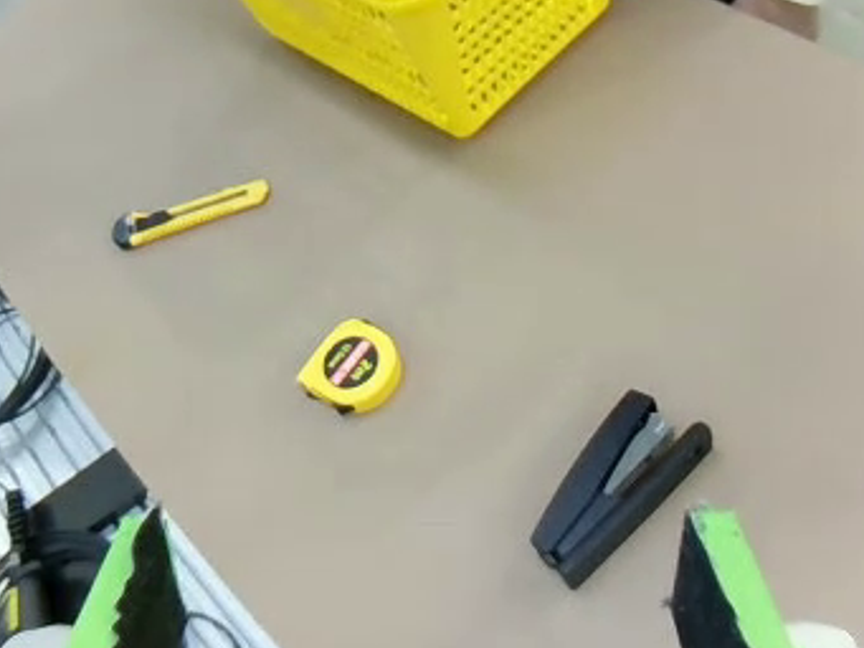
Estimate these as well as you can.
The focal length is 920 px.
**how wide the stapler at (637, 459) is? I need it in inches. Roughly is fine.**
2

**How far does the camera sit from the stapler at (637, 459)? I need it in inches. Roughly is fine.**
20

